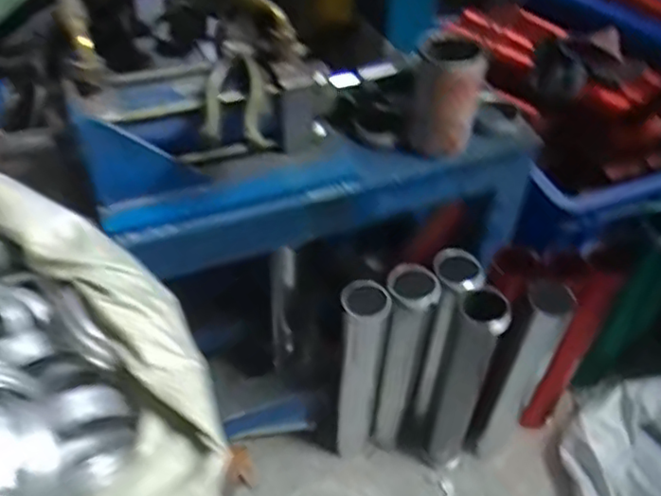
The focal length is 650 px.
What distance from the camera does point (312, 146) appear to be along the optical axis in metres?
0.649

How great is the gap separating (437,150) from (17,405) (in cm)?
45.9

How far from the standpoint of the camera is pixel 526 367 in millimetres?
811

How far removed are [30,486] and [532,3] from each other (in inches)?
28.67

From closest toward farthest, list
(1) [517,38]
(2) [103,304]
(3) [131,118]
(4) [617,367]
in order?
1. (2) [103,304]
2. (3) [131,118]
3. (1) [517,38]
4. (4) [617,367]

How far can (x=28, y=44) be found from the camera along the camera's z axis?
755 millimetres

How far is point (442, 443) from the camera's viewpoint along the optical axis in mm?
920

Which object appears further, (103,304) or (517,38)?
(517,38)

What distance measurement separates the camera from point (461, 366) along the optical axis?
78.7 cm

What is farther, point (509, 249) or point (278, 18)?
point (509, 249)

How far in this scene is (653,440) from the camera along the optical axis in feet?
3.113

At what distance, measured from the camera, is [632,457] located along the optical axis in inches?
36.14

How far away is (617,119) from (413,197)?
276 mm

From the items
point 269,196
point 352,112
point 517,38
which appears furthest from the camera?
point 517,38

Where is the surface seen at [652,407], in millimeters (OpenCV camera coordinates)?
(459, 228, 922)

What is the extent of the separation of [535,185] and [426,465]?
455 millimetres

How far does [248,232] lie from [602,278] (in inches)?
17.42

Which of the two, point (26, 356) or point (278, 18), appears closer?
point (26, 356)

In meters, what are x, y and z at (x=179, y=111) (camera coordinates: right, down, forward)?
(-0.132, -0.120, 0.564)

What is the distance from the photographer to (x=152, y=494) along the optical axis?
0.280m

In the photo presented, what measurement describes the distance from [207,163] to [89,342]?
1.014ft

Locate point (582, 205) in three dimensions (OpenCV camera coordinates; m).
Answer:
(0.298, -0.050, 0.762)

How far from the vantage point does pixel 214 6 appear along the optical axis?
0.908 m
